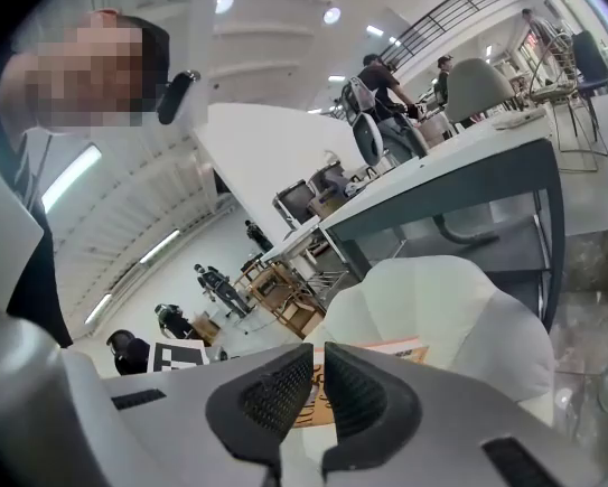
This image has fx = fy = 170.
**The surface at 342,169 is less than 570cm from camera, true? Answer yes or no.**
yes

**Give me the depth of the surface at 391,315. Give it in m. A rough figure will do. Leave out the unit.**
0.57

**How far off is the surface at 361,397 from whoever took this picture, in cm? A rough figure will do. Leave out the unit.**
6

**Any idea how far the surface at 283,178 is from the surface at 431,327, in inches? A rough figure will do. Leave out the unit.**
121

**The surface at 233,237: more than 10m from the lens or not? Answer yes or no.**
no

